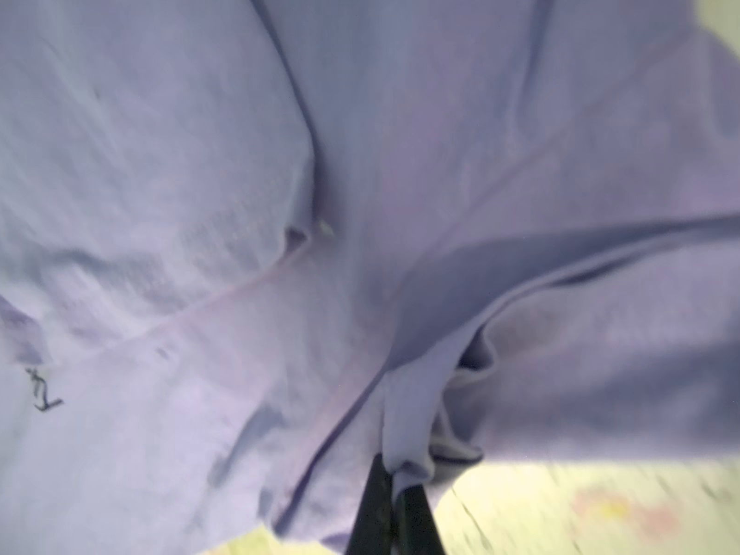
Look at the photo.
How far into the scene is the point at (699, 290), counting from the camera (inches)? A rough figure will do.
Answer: 3
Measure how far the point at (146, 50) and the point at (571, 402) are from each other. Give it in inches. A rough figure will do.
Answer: 6
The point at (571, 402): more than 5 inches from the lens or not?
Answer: Nope.
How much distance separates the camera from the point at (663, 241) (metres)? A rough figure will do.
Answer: 0.07
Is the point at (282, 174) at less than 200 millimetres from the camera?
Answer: Yep.
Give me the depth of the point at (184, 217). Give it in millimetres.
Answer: 109
